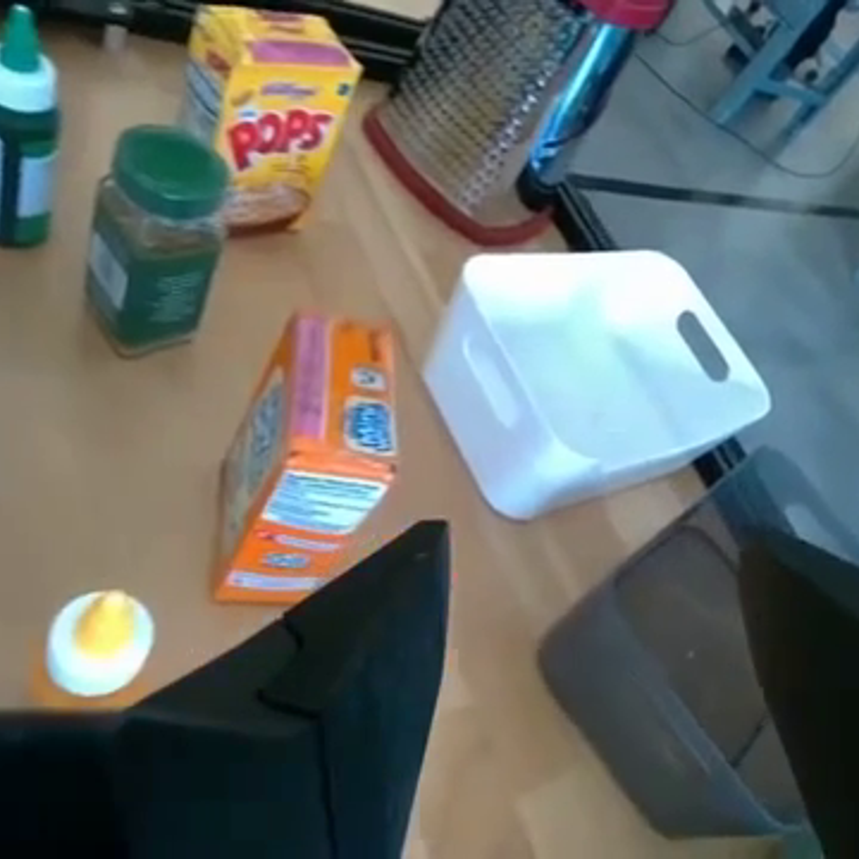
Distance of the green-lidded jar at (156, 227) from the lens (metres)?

0.327

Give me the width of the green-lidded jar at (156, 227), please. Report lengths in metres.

0.055

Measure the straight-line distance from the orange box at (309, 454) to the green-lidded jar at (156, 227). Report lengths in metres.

0.141

